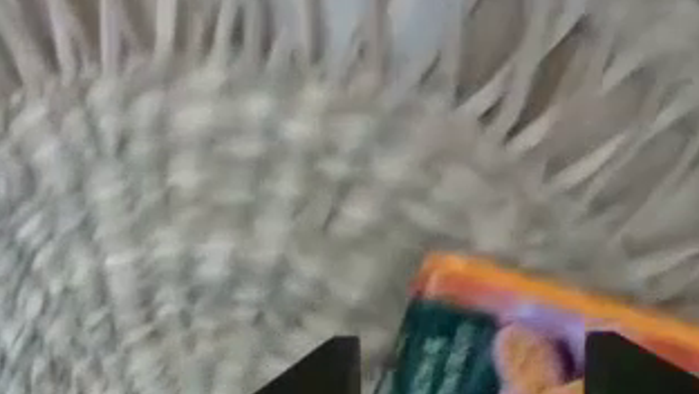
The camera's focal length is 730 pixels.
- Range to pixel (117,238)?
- 19.4 cm
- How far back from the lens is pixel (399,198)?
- 17.6 cm
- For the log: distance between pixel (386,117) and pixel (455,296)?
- 4.6 cm
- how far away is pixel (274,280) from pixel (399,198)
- 3.9 cm
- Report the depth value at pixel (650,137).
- 16.2 cm
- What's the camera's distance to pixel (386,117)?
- 17.4 cm
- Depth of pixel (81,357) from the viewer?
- 20.3 cm
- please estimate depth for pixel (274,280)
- 18.6 cm
